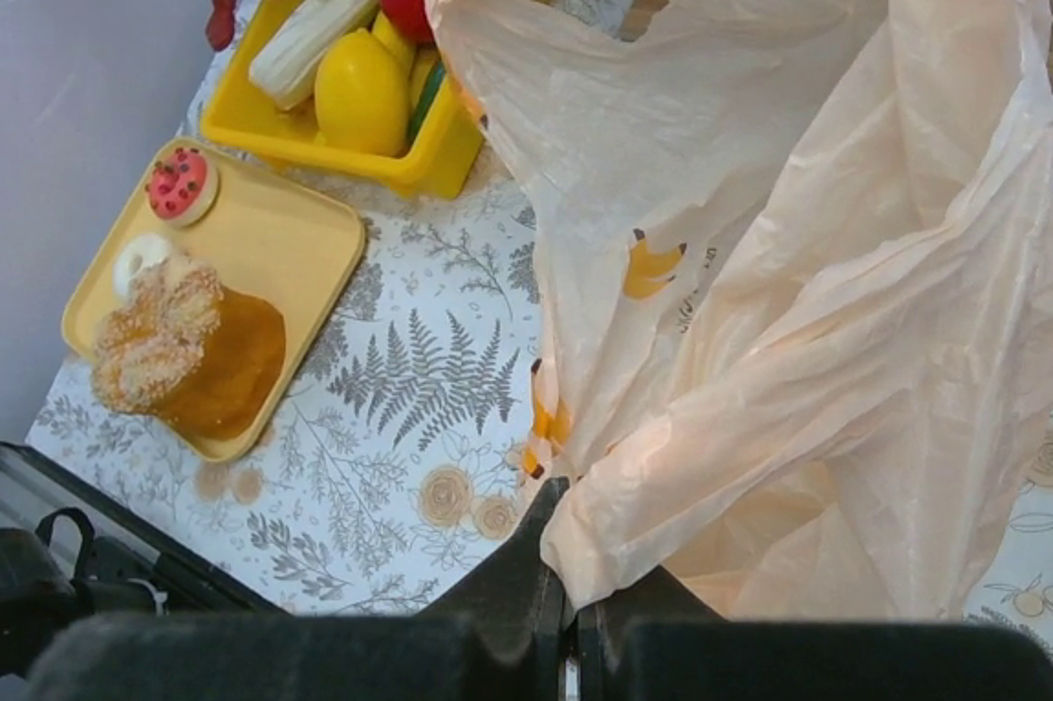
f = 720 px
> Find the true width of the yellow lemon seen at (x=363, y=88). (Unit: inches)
about 2.4 in
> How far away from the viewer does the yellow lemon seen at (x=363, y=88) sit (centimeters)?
about 48.3 cm
